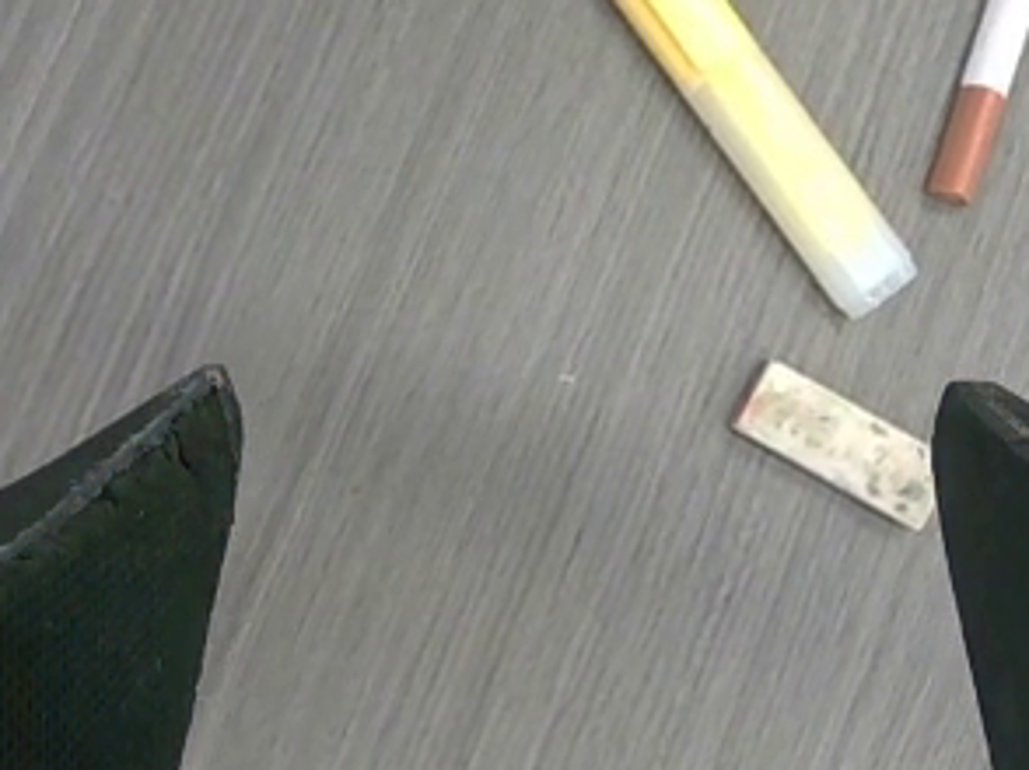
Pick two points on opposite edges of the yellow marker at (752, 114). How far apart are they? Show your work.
True size ≈ 2.2 cm
Endpoints: (719, 139), (789, 88)
Size in pixels = √((789 − 719)² + (139 − 88)²) = 87 px
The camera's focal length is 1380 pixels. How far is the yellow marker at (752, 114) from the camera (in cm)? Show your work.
Distance = focal length × true size / size in pixels = 1380 × 2.2 / 87 = 34.9 cm
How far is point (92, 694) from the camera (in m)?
0.104
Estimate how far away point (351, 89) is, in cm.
36.0
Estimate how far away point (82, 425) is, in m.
0.344
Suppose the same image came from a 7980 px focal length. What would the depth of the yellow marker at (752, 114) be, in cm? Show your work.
Distance = focal length × true size / size in pixels = 7980 × 2.2 / 87 = 201.8 cm
